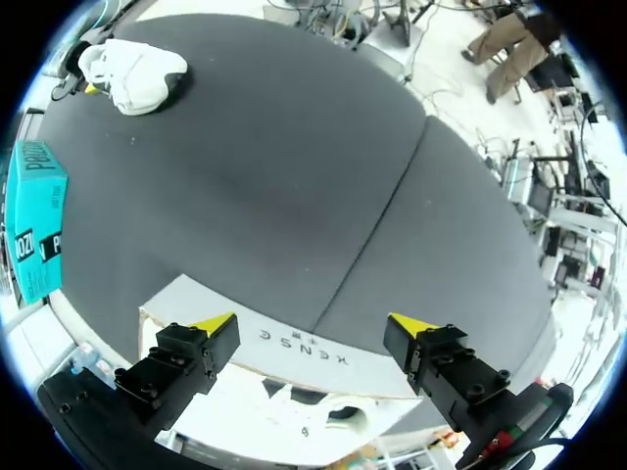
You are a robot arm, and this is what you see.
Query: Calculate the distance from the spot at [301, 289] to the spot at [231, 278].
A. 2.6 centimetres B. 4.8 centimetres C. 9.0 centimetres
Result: C
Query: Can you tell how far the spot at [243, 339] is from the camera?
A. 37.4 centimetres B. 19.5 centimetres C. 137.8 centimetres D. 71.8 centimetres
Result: B
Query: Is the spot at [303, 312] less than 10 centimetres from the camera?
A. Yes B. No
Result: B
